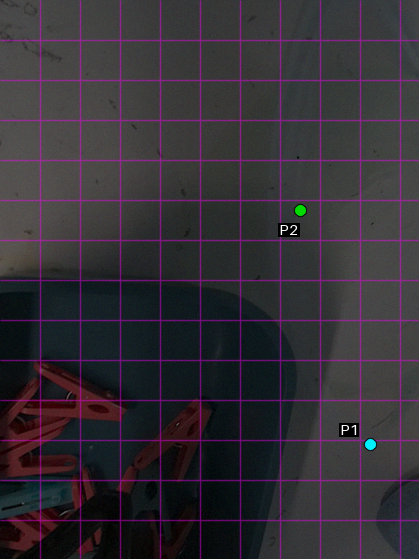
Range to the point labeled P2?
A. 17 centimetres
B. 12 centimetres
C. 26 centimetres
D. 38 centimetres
C.
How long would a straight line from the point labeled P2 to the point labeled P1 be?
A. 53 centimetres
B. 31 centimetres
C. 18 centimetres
C.
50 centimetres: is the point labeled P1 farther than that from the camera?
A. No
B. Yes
A.
